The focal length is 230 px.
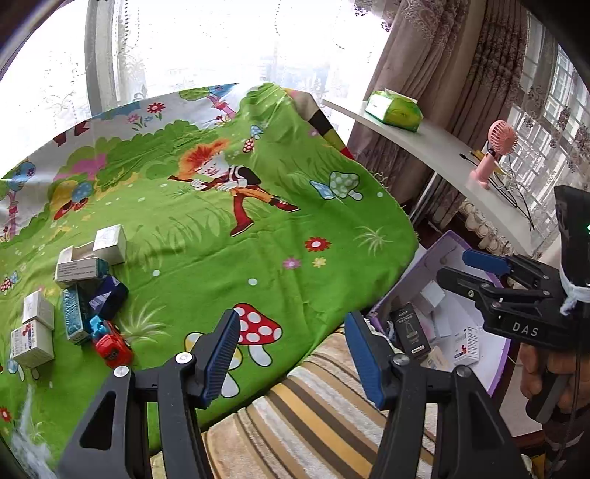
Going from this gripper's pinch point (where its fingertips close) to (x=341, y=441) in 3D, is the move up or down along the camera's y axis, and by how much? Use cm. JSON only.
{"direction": "down", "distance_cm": 8.9}

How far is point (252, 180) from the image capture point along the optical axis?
15.27 inches

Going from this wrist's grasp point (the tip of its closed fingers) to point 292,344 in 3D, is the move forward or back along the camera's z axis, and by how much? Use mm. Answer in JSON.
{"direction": "forward", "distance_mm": 91}

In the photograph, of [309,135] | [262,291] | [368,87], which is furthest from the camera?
[368,87]

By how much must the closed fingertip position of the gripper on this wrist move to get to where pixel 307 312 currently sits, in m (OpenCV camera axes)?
(0.018, 0.029, 0.114)

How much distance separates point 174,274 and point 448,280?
287mm

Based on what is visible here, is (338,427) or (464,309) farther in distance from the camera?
(464,309)

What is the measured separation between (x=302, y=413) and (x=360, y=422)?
0.04m

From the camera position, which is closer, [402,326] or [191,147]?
[402,326]

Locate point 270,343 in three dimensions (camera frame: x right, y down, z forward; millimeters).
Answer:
(-21, 91, 220)

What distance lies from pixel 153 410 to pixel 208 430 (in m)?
0.06

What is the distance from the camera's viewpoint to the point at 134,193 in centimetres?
33.3

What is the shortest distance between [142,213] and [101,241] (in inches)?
3.90

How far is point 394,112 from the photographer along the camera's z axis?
0.45 meters

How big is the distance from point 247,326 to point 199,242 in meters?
0.13

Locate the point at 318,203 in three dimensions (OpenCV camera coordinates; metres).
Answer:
(0.042, -0.080, 0.348)

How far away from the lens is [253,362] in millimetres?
205

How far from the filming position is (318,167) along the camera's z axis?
0.38 m

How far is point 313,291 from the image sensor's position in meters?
0.26

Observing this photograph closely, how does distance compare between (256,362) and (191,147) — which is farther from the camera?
(191,147)

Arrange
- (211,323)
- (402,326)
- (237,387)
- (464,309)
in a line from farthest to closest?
1. (464,309)
2. (402,326)
3. (211,323)
4. (237,387)

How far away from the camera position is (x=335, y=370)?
16.3cm

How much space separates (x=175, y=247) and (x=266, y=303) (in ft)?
0.47

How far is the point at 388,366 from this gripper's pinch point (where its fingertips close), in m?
0.07

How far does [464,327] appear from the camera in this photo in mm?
373

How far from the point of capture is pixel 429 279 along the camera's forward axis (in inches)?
17.22

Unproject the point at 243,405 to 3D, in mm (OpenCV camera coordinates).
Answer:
(-46, 147, 183)
